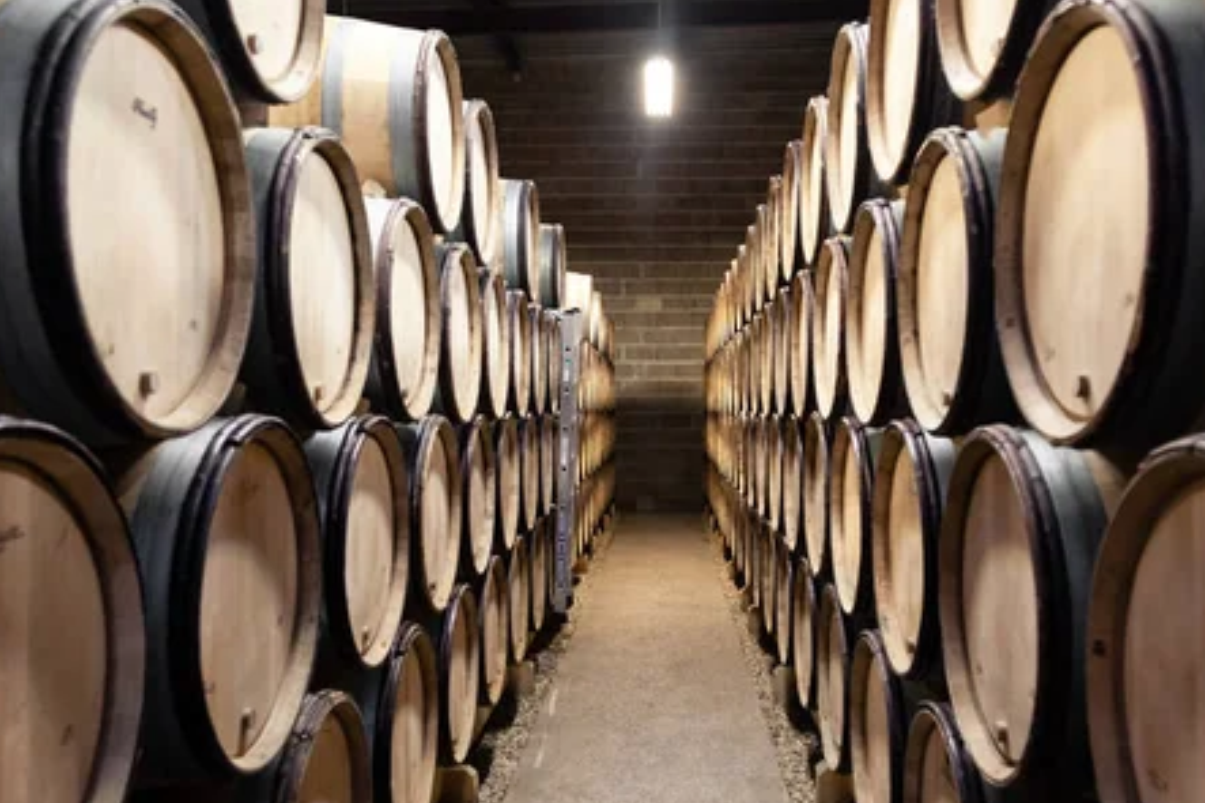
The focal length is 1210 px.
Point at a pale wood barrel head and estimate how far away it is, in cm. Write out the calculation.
Location: (145, 221)
Edge pixels: (126, 20), (164, 420)
Apparent span = sqrt((164 - 126)^2 + (420 - 20)^2) = 402 px
Real span: about 56.1 cm
Distance = focal length * real span / apparent span = 1210 * 56.1 / 402 = 168.9 cm
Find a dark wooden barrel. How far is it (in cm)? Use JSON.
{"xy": [104, 208], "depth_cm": 158.9}
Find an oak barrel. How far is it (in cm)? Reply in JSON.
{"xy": [1119, 219], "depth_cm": 154.1}
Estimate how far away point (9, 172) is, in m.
1.41
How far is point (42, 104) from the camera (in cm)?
142.3
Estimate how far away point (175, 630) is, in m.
1.73
